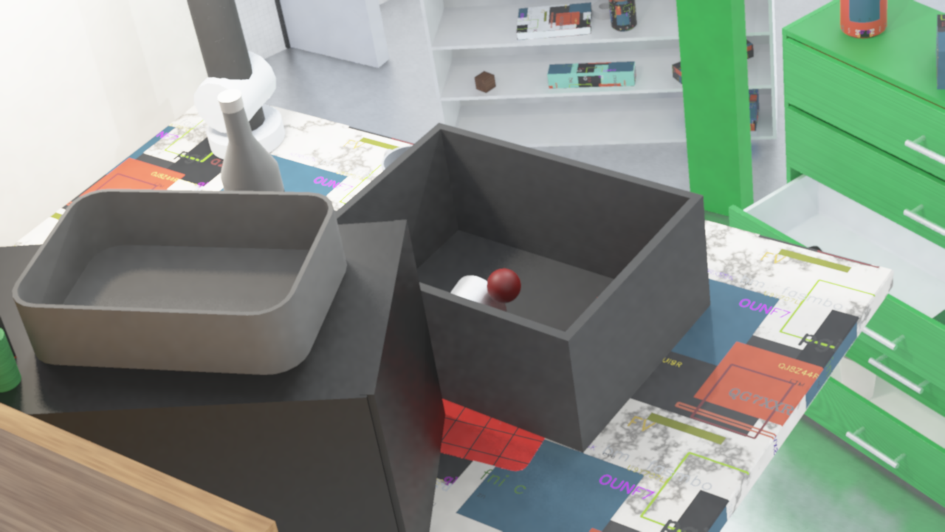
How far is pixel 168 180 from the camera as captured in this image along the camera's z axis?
8.321 ft

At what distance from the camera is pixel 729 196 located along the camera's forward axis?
3.797m

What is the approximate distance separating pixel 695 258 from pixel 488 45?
6.683 ft

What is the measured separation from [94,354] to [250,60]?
35.21 inches

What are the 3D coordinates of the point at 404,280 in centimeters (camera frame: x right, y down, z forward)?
(-7.3, 1.6, 182.8)

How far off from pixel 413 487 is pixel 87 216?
46.7 cm

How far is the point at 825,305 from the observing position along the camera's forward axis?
2099 millimetres

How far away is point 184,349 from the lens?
168.6cm

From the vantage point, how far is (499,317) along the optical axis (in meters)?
1.897

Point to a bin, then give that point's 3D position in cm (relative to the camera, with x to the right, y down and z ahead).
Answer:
[183,273], at (-31.4, 0.8, 183.4)

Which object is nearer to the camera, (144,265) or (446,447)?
(144,265)

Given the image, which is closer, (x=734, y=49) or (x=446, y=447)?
(x=446, y=447)

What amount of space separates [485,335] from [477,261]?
0.343m

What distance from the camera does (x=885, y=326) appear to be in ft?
9.571

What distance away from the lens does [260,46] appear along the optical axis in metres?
4.688

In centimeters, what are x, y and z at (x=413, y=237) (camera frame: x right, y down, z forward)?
(-7.8, -3.8, 224.4)

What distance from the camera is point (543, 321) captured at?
7.036 ft

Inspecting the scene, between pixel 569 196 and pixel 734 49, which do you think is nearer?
pixel 569 196
